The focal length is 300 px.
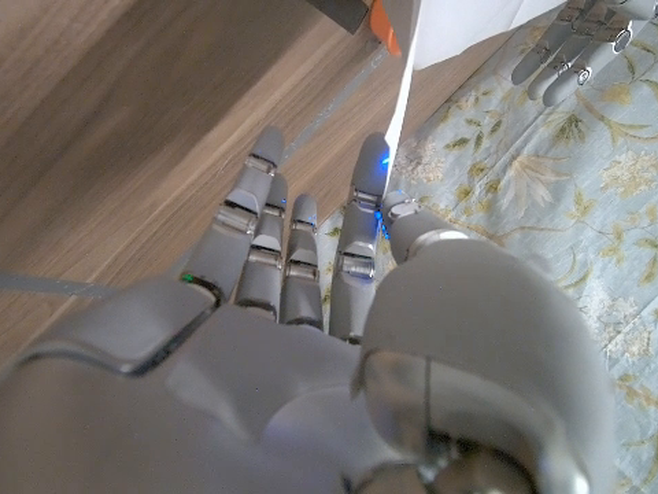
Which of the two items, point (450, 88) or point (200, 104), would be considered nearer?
point (200, 104)

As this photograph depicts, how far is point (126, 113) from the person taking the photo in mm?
242

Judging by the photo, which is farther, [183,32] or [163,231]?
[163,231]

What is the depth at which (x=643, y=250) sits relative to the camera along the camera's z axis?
50.1 cm

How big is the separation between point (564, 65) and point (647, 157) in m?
0.43

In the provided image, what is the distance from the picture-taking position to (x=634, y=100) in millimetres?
518

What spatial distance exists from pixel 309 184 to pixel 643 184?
55.7 centimetres

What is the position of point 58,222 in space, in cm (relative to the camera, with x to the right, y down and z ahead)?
(-23.2, -1.9, 26.3)

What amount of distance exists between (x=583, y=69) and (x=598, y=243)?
1.304 feet

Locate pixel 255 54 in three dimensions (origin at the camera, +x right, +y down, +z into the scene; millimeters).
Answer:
(-66, -161, 283)

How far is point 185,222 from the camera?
0.37 m

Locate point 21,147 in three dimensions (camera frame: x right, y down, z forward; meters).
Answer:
(-0.210, -0.062, 0.211)

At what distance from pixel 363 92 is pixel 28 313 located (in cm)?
45.3

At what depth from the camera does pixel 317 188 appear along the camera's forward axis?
53.0 cm

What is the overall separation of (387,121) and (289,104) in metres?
0.24

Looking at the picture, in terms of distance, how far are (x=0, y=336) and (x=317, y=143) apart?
0.40 m

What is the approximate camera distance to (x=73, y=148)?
0.23m

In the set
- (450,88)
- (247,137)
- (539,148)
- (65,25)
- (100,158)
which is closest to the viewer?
(65,25)

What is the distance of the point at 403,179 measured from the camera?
631mm

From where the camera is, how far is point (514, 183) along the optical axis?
56.7cm

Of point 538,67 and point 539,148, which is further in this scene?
point 539,148

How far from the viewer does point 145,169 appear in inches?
11.25

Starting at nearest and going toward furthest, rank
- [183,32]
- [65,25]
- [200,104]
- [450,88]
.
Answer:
1. [65,25]
2. [183,32]
3. [200,104]
4. [450,88]
